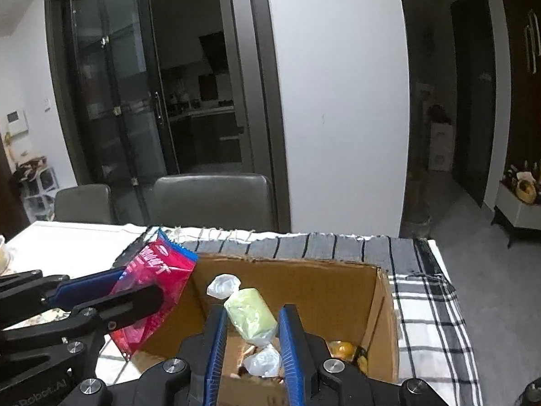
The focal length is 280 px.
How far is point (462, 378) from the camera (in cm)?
26.2
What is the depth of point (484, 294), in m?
1.203
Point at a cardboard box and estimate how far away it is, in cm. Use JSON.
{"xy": [343, 300], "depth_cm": 30.5}
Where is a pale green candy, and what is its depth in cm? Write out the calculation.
Pixel: (247, 308)
Endpoints: (235, 291), (268, 343)
Size in pixels = √((268 - 235)² + (343 - 291)²) = 62 px
Real size ≈ 2.8 cm
Distance from the camera = focal length · real size / size in pixels = 280 · 2.8 / 62 = 12.6 cm
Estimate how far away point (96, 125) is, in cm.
164.3
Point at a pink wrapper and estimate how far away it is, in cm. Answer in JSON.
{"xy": [163, 263], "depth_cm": 15.1}
